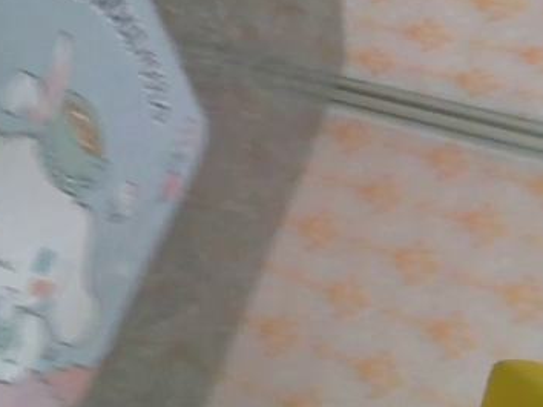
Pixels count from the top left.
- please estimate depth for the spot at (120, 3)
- 16.3 cm
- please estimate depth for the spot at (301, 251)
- 79.0 cm
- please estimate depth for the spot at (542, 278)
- 74.1 cm
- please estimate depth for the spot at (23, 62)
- 13.4 cm
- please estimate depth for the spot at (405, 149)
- 82.4 cm
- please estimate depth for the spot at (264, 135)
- 57.5 cm
